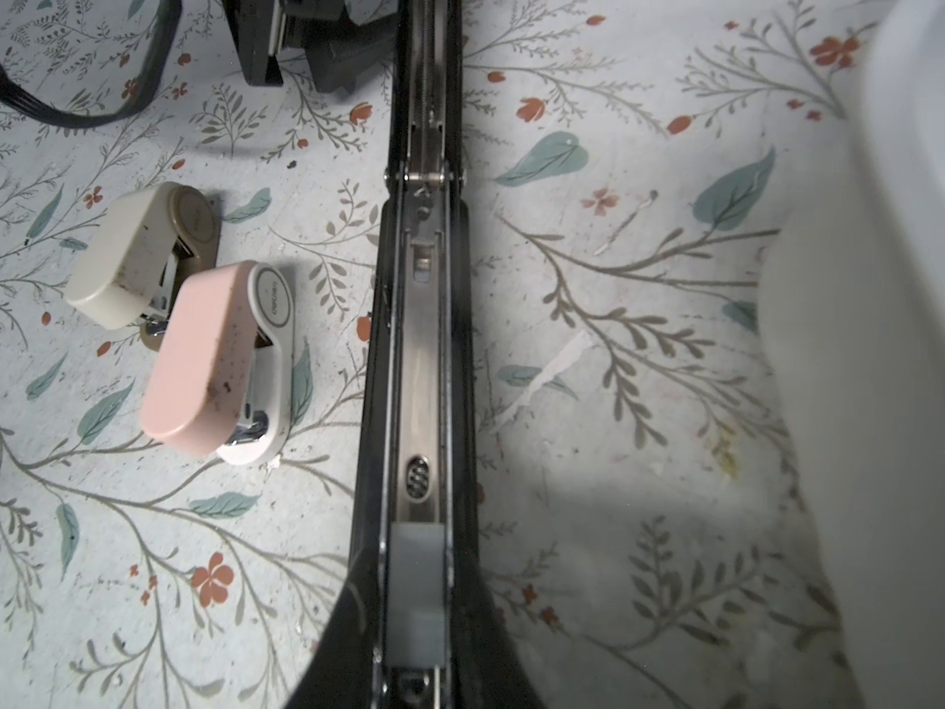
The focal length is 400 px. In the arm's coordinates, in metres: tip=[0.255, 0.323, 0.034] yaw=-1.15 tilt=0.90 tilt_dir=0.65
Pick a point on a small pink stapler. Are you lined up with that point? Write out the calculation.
Small pink stapler: pixel (218, 392)
Where the gripper would land if it went straight down: (411, 571)
Gap right in the picture ≈ -0.054 m
Gap up in the picture ≈ 0.044 m
Picture right, in the arm's axes = (cos(yaw), sin(yaw)) = (cos(-1.15), sin(-1.15)) = (0.408, -0.913)
Picture up, in the arm's axes = (-sin(yaw), cos(yaw)) = (0.913, 0.408)
Move = gap right × picture right + gap up × picture up = -0.054 × (0.408, -0.913) + 0.044 × (0.913, 0.408) = (0.018, 0.067) m
Goal = tip + move = (0.255, 0.323) + (0.018, 0.067) = (0.273, 0.390) m
Distance to move = √(0.018² + 0.067²) = 0.069 m
Lined up (within 0.02 m)? 0.069 ≥ 0.02, so no
